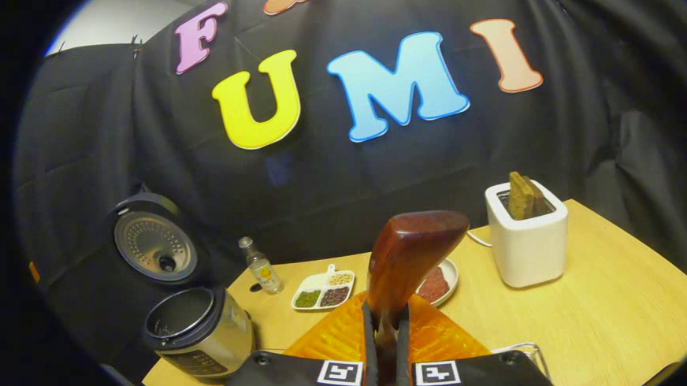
camera-to-white toaster located at column 527, row 235 distance (cm) ... 30.9
true distance the dark wooden spoon located at column 409, row 255 to the small bottle located at column 259, row 267 (cm) ... 64.5
pixel column 433, row 240 → pixel column 358, row 165 length (cm) ... 67.2
the dark wooden spoon located at column 409, row 255 vs the small bottle located at column 259, row 267 nearer camera ... dark wooden spoon
lens-to-pixel column 375, row 94 distance (cm) ... 67.6
measured depth of pixel column 358, row 165 (cm) ... 74.1
